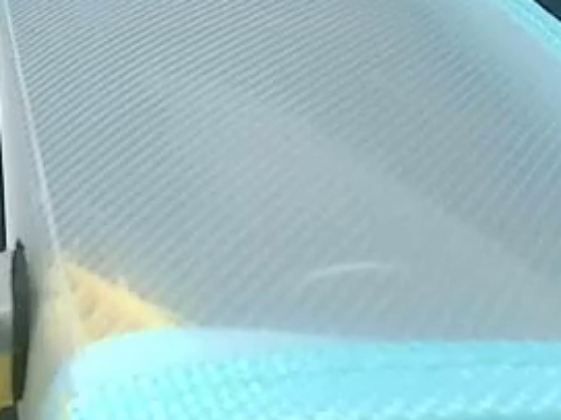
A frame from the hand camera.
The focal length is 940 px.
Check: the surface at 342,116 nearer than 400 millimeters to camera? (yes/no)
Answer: yes
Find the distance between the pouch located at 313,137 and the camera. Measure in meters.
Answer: 0.238
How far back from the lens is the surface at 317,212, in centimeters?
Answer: 22.6
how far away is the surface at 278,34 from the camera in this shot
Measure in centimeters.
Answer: 25.6
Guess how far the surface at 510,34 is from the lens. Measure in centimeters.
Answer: 26.9
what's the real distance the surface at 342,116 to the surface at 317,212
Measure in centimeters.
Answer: 3.1
